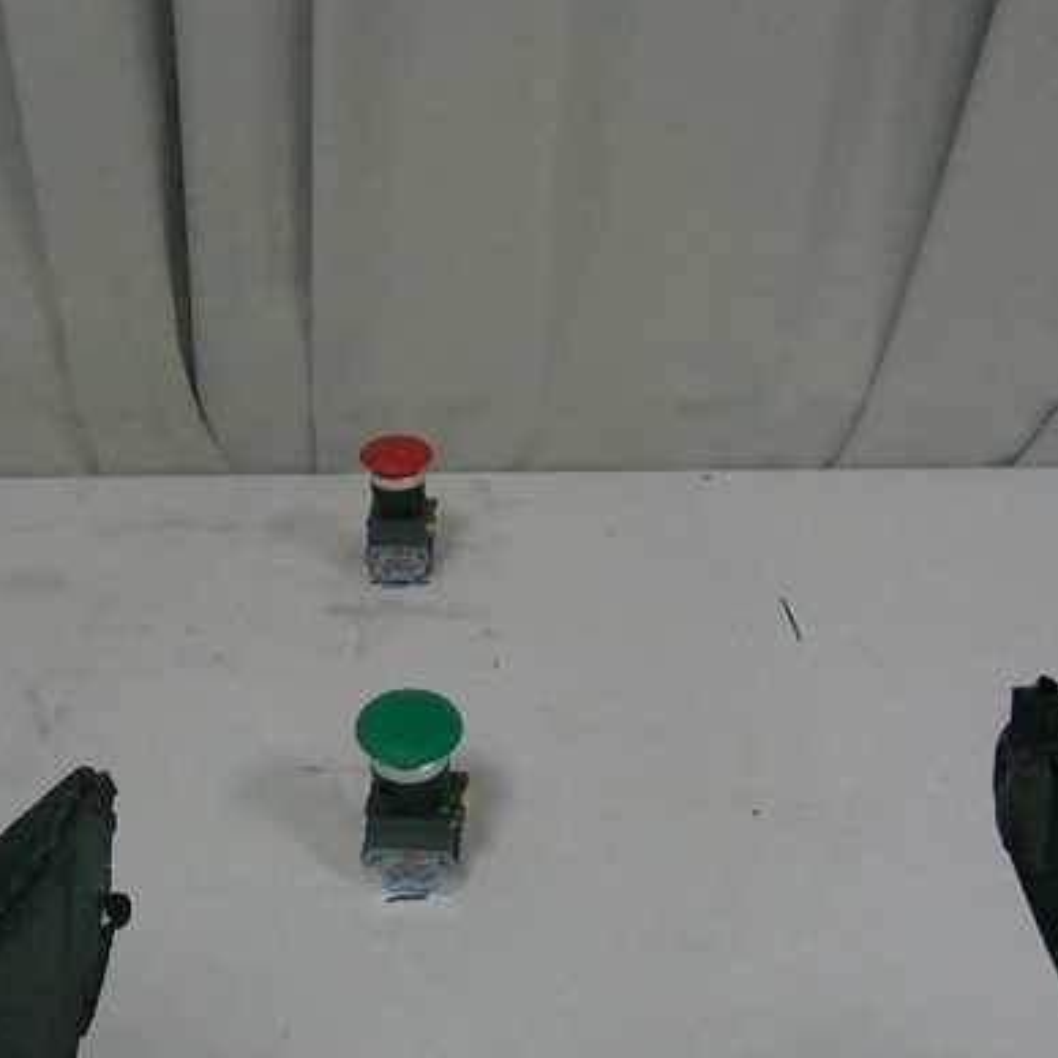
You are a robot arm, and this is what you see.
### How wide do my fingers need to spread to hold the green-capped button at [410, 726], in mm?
37 mm

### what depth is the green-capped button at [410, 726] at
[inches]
15.2 in

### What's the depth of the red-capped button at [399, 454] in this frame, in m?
0.576 m

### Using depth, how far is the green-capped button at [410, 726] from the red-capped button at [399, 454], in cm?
21.9 cm

